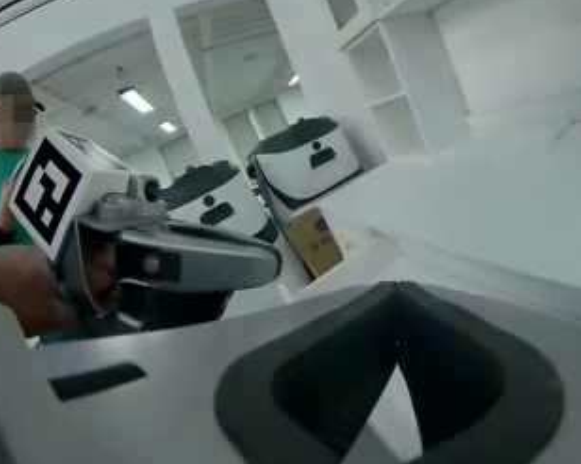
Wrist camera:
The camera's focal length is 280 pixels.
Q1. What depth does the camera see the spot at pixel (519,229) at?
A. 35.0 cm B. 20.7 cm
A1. A

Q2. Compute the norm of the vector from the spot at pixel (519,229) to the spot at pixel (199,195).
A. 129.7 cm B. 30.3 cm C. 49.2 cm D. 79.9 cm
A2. A

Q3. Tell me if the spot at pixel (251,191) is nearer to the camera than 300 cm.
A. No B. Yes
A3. B

